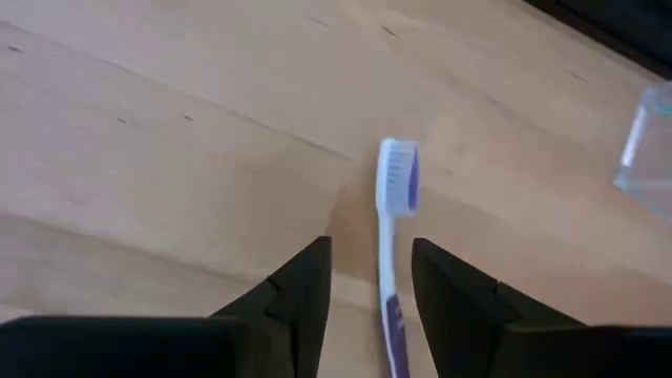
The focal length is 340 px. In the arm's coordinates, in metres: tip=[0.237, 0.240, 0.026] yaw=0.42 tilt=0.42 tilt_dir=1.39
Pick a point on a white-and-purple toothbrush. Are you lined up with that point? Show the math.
White-and-purple toothbrush: pixel (391, 222)
Spot straight below the gripper: (342, 237)
Gap right in the image ≈ 0.021 m
Gap up in the image ≈ 0.006 m
Image right, in the arm's axes = (cos(yaw), sin(yaw)) = (cos(0.42), sin(0.42)) = (0.913, 0.408)
Image up, in the arm's axes = (-sin(yaw), cos(yaw)) = (-0.408, 0.913)
Move = gap right × image right + gap up × image up = 0.021 × (0.913, 0.408) + 0.006 × (-0.408, 0.913) = (0.017, 0.014) m
Target = tip + move = (0.237, 0.240) + (0.017, 0.014) = (0.254, 0.254) m
Distance to move = √(0.017² + 0.014²) = 0.022 m
Lined up (within 0.02 m)? 0.022 ≥ 0.02, so no
